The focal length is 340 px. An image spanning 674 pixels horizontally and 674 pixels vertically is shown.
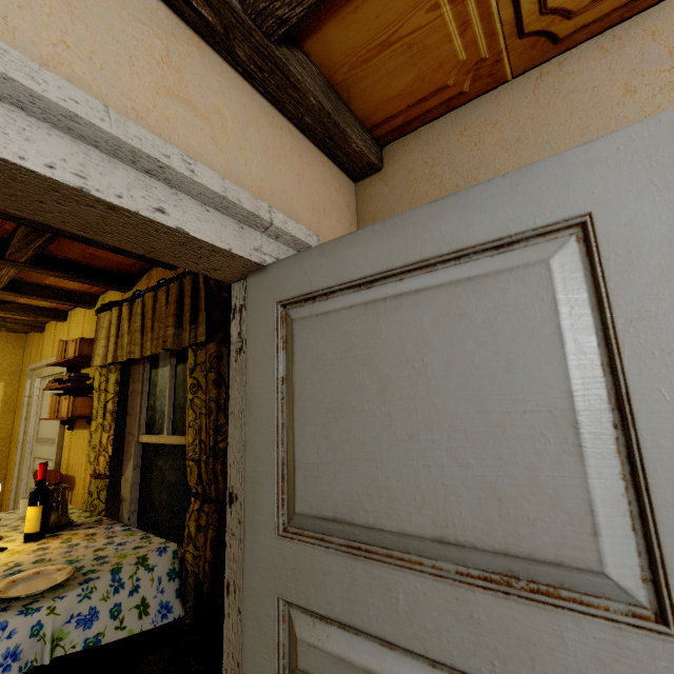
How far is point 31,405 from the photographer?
452cm

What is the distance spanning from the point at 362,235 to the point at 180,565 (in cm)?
220

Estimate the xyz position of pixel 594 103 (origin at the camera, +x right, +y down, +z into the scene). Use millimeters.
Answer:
(920, -833, 1204)

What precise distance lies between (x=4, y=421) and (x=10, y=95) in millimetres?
6107

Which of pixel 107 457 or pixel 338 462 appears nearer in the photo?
pixel 338 462

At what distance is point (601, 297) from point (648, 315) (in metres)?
0.07

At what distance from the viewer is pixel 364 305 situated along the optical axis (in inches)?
35.2

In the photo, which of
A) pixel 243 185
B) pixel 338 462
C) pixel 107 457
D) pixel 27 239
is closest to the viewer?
pixel 338 462

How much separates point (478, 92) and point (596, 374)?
1.39m

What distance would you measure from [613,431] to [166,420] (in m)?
2.72

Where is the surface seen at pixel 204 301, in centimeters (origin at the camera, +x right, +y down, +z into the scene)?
(-86, -23, 221)

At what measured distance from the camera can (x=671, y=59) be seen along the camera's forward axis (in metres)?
1.10

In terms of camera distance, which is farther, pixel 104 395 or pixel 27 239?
pixel 104 395

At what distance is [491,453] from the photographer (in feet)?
2.20

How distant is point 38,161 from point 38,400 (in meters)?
5.30

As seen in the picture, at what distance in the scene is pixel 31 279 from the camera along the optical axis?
319 centimetres

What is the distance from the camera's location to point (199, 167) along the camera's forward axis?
0.92 m

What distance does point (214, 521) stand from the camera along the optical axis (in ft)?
6.07

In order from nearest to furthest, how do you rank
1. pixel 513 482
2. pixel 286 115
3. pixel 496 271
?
pixel 513 482 → pixel 496 271 → pixel 286 115

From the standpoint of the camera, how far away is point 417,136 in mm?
1611

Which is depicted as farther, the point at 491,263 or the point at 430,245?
the point at 430,245

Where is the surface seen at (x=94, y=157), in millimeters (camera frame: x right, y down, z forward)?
(-545, -403, 756)

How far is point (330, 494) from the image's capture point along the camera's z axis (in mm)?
875
